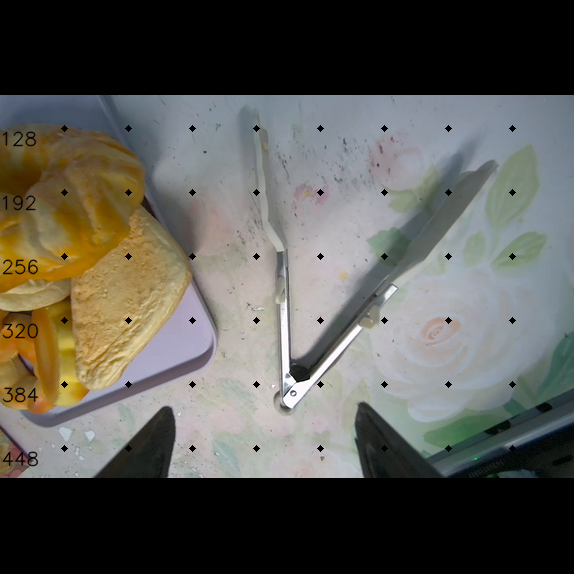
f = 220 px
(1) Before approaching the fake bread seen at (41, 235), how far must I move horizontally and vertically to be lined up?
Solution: Left by 11.1 cm, up by 5.9 cm.
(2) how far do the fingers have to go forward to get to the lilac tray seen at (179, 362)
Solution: 11.5 cm.
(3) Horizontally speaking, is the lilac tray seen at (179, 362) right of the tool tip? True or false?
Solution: False.
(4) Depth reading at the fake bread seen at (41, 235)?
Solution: 11.5 cm.
